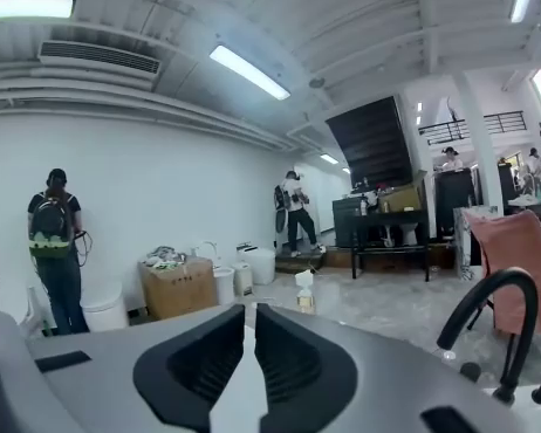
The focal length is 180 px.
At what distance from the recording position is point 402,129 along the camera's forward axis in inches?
117.02

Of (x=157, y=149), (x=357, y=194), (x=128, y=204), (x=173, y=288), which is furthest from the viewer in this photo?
(x=357, y=194)

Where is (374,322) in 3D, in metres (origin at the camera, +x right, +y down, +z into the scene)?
(0.910, 0.906, 1.292)

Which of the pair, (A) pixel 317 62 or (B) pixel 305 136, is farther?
(B) pixel 305 136

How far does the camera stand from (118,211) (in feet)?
5.577

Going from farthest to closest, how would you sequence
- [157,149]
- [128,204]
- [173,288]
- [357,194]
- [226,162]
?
[357,194], [226,162], [157,149], [128,204], [173,288]

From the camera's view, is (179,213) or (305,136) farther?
(305,136)

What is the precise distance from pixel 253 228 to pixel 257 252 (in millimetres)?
640

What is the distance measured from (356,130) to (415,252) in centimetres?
263.0

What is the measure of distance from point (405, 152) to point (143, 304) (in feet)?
17.719

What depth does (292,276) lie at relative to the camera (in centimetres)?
277.1

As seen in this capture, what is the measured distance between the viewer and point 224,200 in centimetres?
292.3

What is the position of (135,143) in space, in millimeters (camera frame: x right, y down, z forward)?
(-1803, -1004, 1900)

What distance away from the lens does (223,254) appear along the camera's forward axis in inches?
108.13

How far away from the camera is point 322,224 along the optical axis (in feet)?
18.604

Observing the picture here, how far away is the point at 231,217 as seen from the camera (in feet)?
9.815

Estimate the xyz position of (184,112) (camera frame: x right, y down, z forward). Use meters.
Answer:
(-1.179, -1.463, 2.101)

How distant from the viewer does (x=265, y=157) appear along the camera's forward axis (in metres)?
3.890

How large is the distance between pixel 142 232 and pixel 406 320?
9.699ft

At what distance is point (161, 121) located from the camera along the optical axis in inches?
81.21

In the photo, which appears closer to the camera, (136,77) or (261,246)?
(136,77)

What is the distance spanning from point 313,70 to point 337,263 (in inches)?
119.91

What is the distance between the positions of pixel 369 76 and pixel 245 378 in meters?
3.709
